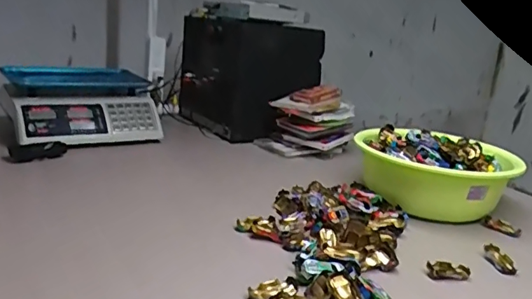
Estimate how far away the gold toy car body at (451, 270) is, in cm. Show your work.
Edges: (427, 270), (470, 271)
Actual span ≈ 6.4 cm
Span in the image = √((470 − 427)² + (271 − 270)²) = 43 px
Focal length ≈ 490 px
Distance = focal length × actual span ÷ span in the image = 490 × 6.4 ÷ 43 = 72.9 cm
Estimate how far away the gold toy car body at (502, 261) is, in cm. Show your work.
Edges: (484, 244), (515, 274)
Actual span ≈ 6.8 cm
Span in the image = √((515 − 484)² + (274 − 244)²) = 43 px
Distance = focal length × actual span ÷ span in the image = 490 × 6.8 ÷ 43 = 77.5 cm
